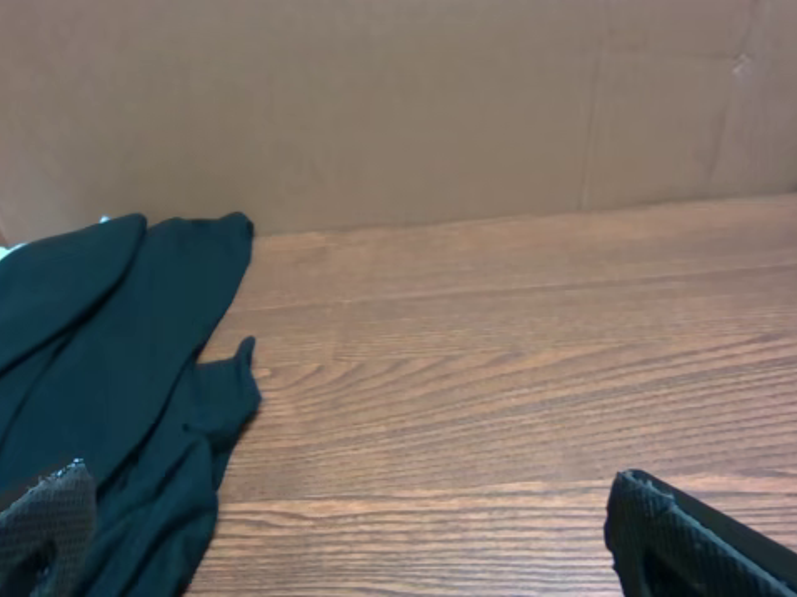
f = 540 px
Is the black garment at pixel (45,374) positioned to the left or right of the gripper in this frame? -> left
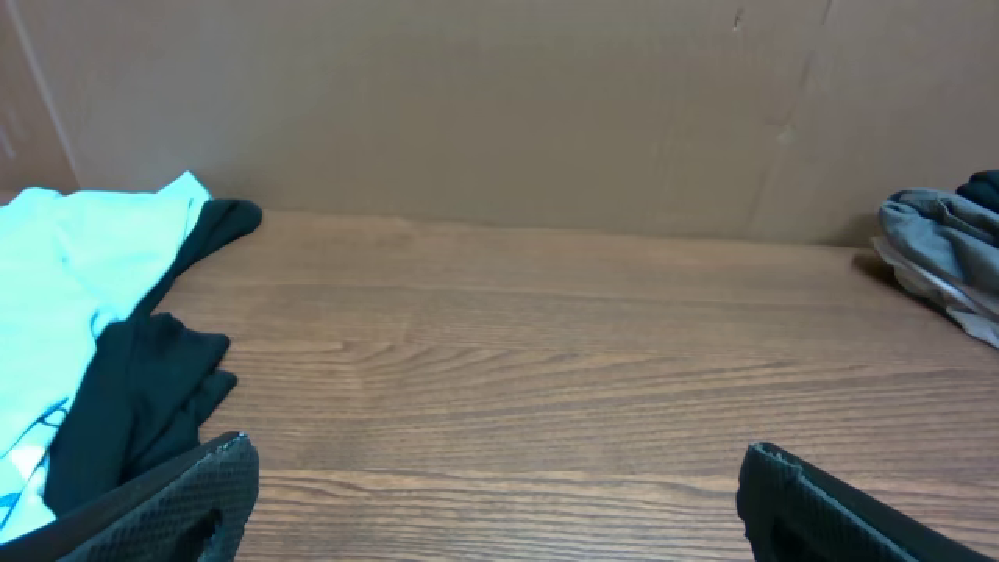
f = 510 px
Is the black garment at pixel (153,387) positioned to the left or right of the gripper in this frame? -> left
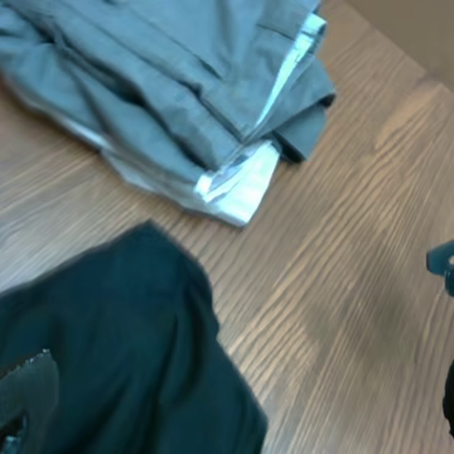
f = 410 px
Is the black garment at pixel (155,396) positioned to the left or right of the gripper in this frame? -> left
